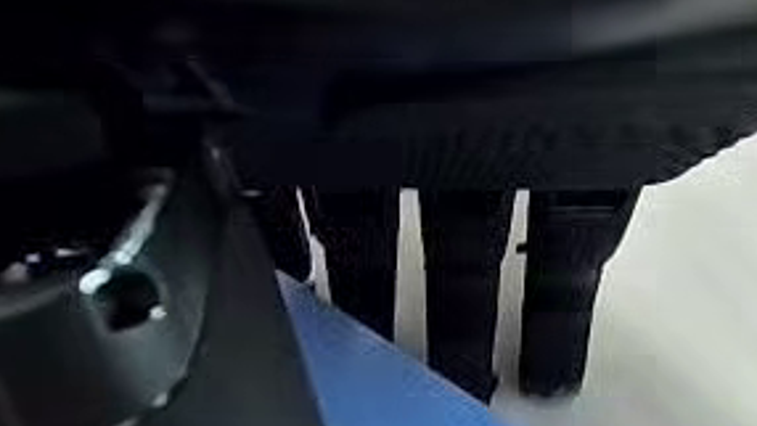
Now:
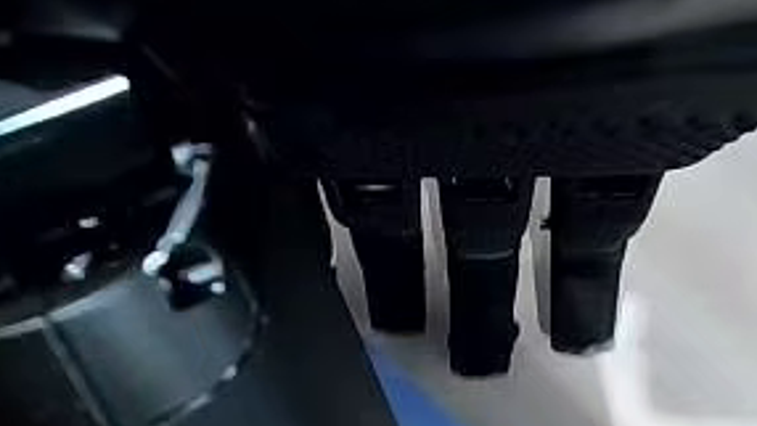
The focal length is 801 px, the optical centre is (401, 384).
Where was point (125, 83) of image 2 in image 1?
moved
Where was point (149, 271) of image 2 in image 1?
moved
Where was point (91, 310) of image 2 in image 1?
moved
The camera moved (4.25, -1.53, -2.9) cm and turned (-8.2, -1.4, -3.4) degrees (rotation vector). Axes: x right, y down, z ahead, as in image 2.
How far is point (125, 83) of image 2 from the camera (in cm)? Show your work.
Match in image 1: it moved, so can't triangulate
Depth by eye ≈ 5.2 cm
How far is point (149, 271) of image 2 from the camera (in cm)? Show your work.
Match in image 1: it moved, so can't triangulate
Depth by eye ≈ 5.3 cm
